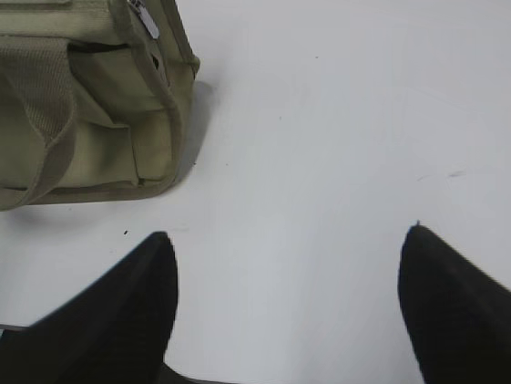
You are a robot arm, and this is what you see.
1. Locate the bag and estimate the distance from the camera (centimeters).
<86, 90>, 33 cm
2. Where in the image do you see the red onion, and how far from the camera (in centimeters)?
This photo doesn't show any red onion.
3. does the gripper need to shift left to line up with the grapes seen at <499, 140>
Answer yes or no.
I can't spot any grapes.
